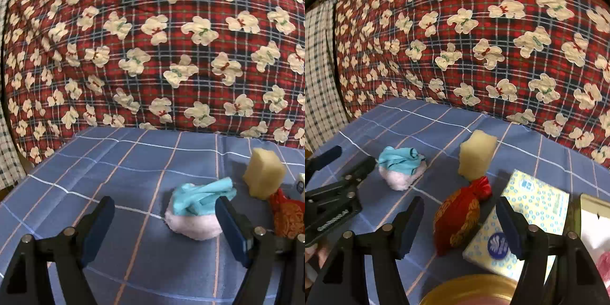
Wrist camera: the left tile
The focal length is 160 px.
In this image, the depth of the red bear-print blanket at (182, 55) is roughly 29.5 cm.
From the lens, the yellow sponge at (264, 173) is about 17.8 cm away.
From the pale pink fluffy ball at (195, 227) to the surface at (255, 94) it is 32.3 cm.
The photo places the surface at (255, 94) at a depth of 29.8 cm.
Between the surface at (110, 158) and the blue checked tablecloth at (121, 176), the nearer to the camera turns out to be the blue checked tablecloth at (121, 176).
In camera coordinates, the pale pink fluffy ball at (195, 227) has a depth of 15.0 cm.
The distance from the camera to the surface at (255, 175) is 19.8 cm.
